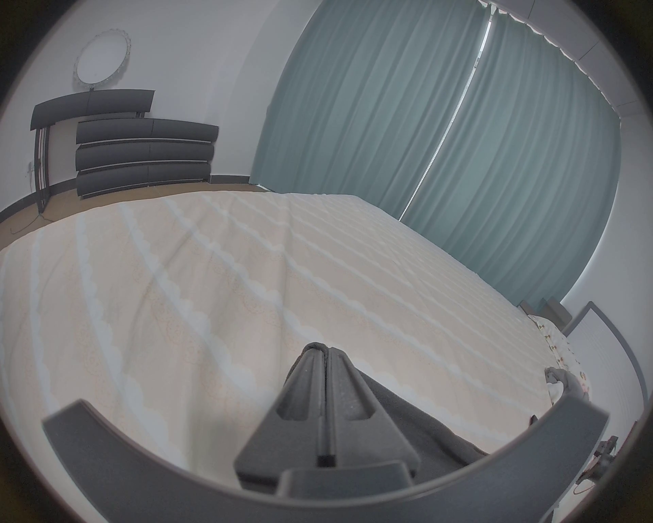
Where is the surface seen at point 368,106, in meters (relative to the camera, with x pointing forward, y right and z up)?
(1.113, 0.347, 1.253)

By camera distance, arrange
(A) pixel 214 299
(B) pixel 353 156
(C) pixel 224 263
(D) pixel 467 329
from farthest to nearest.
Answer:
1. (B) pixel 353 156
2. (D) pixel 467 329
3. (C) pixel 224 263
4. (A) pixel 214 299

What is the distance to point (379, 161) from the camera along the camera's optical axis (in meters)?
1.248

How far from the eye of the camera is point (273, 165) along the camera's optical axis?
5.722 feet

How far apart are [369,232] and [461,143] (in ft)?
3.783

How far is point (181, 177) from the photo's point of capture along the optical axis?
120.0cm

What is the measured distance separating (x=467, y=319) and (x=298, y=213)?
47.5cm

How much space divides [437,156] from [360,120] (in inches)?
26.68

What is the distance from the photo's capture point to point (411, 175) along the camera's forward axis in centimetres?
115.3

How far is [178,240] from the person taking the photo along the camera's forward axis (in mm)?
186

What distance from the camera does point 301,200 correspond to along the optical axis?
0.527 metres

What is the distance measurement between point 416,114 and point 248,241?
4.940 ft

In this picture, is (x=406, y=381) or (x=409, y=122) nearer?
(x=406, y=381)

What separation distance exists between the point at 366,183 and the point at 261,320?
4.739 feet

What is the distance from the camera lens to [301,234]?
1.087 ft

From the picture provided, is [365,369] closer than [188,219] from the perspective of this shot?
Yes

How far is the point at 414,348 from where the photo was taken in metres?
0.197

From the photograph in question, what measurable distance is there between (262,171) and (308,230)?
190.5 cm

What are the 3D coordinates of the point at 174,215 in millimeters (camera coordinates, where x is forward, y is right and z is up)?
(220, -239, 73)

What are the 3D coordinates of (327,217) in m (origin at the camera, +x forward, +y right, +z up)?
(0.485, 0.004, 0.124)

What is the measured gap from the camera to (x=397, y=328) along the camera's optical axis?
0.218 meters

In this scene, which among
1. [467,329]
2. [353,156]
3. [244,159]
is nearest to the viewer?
[467,329]

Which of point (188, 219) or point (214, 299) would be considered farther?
point (188, 219)
